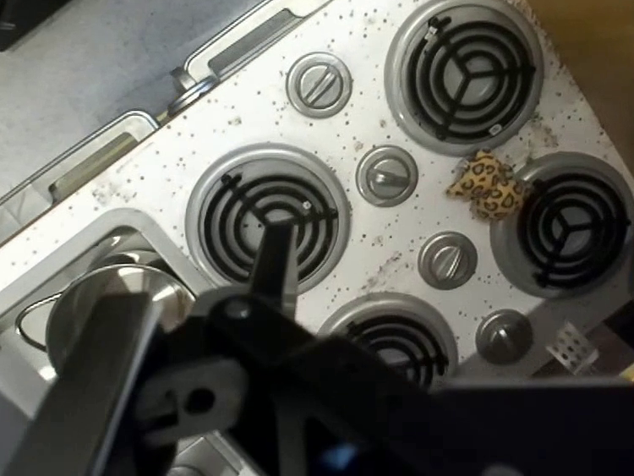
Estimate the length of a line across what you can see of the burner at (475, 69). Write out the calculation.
Real size: about 13.1 cm
Opposite edges: (387, 93), (540, 52)
Size in pixels = sqrt((540 - 387)^2 + (93 - 52)^2) = 158 px
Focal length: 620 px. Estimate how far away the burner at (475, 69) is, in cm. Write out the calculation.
Depth = focal length * real size / size in pixels = 620 * 13.1 / 158 = 51.4 cm
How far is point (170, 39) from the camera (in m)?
1.018
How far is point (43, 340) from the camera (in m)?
0.527
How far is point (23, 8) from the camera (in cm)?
92.6
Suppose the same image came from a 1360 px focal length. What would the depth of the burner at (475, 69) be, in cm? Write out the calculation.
Depth = focal length * real size / size in pixels = 1360 * 13.1 / 158 = 112.8 cm
